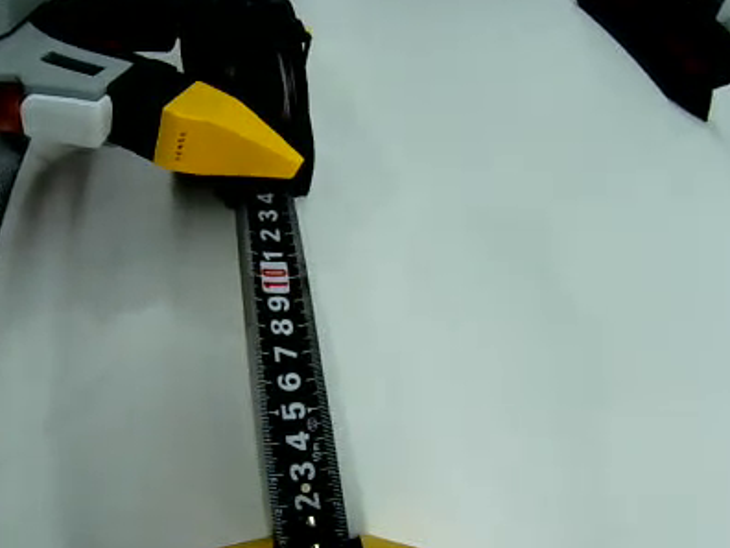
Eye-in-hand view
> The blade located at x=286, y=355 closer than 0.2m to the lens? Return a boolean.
true
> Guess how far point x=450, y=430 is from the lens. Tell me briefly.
Estimated at 0.13m.
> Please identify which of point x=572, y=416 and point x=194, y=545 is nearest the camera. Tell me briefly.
Point x=194, y=545 is closer to the camera.
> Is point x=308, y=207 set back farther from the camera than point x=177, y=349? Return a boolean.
true
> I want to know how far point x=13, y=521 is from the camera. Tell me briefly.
The depth is 0.09m.
